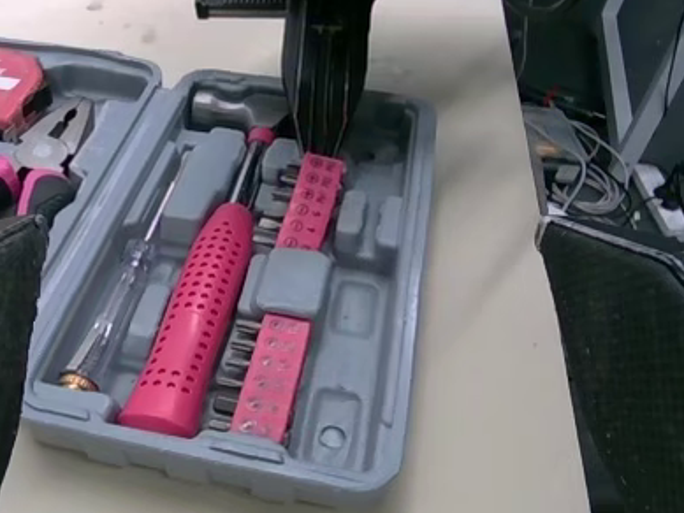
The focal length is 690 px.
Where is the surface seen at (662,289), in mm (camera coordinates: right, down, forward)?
(33, 3, 76)

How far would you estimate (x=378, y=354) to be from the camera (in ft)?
0.778

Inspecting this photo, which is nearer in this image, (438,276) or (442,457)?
(442,457)

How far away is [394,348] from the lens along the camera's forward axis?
23.0 centimetres

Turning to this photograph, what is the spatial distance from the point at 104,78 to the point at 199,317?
152 mm

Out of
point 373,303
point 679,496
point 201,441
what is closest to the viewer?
point 679,496

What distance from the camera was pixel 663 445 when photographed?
0.075 m

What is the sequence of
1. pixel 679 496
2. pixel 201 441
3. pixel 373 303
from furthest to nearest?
1. pixel 373 303
2. pixel 201 441
3. pixel 679 496

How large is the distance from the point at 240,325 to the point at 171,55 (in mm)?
204

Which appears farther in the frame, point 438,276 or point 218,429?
point 438,276

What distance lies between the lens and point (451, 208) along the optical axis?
1.084 feet

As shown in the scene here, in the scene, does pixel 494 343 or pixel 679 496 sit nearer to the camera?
pixel 679 496

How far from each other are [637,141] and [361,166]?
1.358 meters

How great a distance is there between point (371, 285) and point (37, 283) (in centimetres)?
18.2

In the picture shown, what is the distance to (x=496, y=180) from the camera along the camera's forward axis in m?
0.345

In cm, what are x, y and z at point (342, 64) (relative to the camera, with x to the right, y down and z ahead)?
(-0.1, -7.8, 28.9)

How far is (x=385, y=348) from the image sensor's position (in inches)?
9.28

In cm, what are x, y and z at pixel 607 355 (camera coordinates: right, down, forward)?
(3.1, 1.2, 8.6)

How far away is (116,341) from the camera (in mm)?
230

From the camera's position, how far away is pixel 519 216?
327 millimetres

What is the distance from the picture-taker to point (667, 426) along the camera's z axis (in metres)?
0.074

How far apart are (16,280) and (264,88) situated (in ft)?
0.803

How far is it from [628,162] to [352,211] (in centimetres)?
140.2
